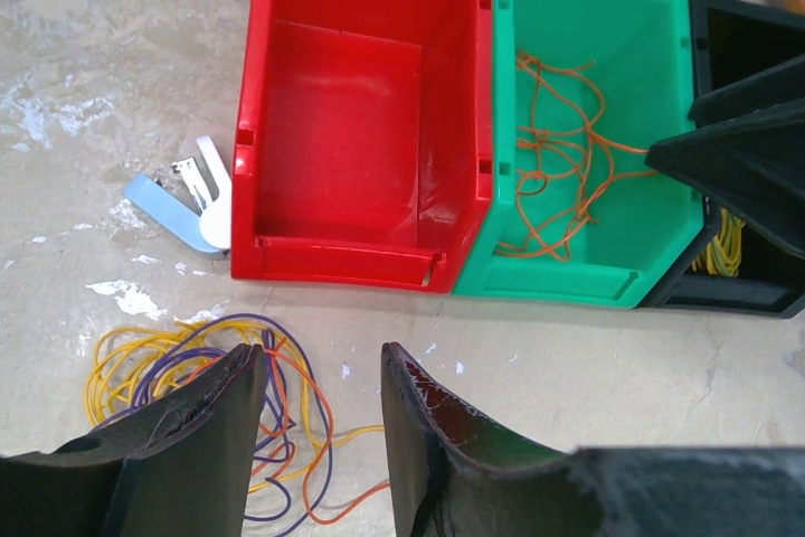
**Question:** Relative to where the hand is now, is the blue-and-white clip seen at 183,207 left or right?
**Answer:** From what I can see, left.

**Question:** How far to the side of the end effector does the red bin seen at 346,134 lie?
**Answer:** Something like 0.8 centimeters to the right.

